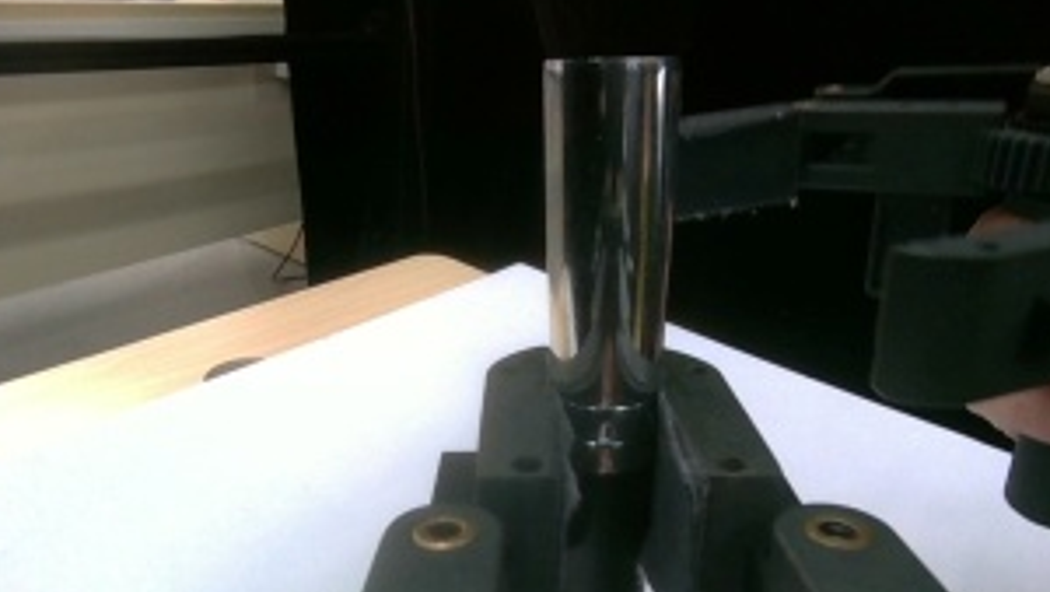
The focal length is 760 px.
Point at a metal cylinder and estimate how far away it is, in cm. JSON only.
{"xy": [610, 92], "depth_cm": 7.0}
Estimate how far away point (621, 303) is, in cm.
7.5
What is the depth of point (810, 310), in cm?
90.9
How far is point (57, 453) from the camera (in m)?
0.359
